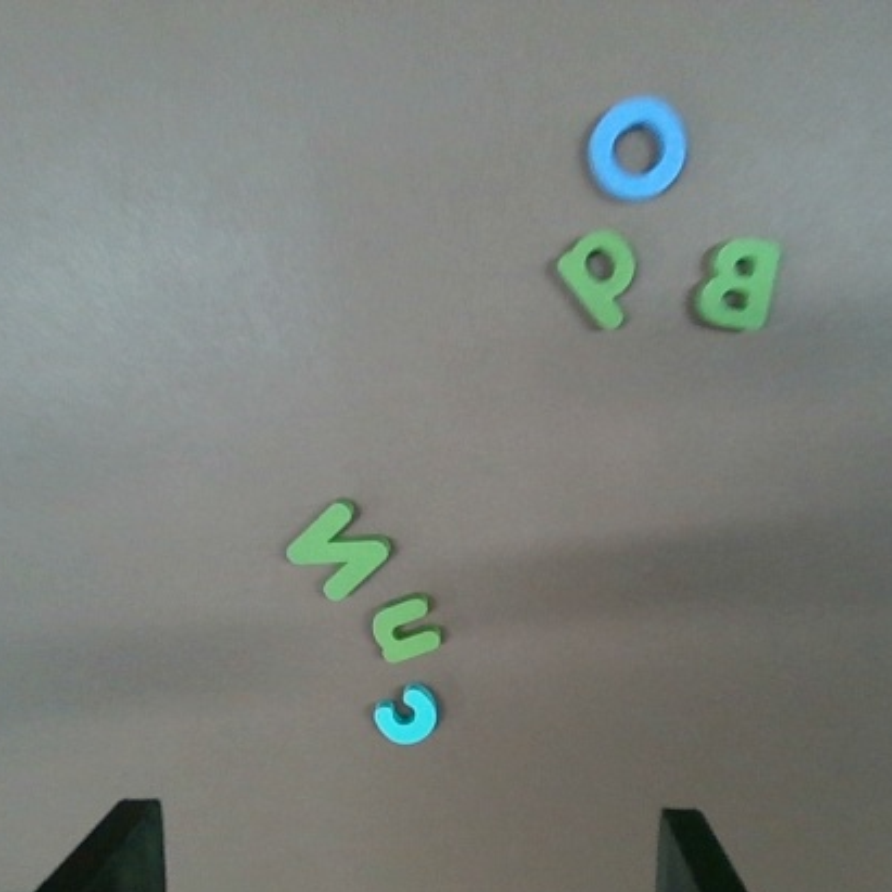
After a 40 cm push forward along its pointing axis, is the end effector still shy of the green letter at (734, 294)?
no

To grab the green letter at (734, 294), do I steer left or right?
right

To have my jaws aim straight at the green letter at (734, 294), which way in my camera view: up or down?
up

